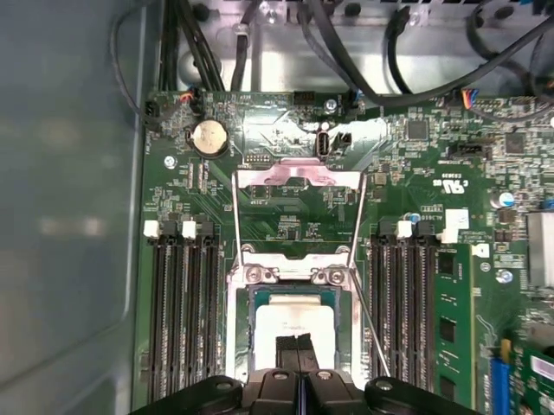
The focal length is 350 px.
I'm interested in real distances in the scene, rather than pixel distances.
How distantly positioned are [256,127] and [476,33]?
137 mm

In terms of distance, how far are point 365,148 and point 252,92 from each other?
0.248 ft

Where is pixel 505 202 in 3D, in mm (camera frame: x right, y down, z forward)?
(129, -5, 191)

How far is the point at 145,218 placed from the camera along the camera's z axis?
0.659 ft

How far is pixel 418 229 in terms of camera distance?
0.594 feet

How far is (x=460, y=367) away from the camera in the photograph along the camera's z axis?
167 mm

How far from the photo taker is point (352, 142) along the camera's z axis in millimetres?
203

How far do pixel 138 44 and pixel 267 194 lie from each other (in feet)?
0.38

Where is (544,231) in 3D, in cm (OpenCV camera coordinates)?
(14.9, 1.1, 18.9)

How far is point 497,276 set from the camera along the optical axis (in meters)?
0.20

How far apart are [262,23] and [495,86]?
6.13 inches

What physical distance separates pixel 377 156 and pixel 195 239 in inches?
4.53

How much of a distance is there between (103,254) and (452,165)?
0.20m

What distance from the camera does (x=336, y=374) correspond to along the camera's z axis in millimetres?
110

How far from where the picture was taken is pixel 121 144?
0.18 metres

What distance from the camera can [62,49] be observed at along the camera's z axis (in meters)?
0.13

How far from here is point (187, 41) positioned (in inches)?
8.69

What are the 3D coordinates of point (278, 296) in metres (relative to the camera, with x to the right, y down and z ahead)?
(0.002, 0.047, 0.189)
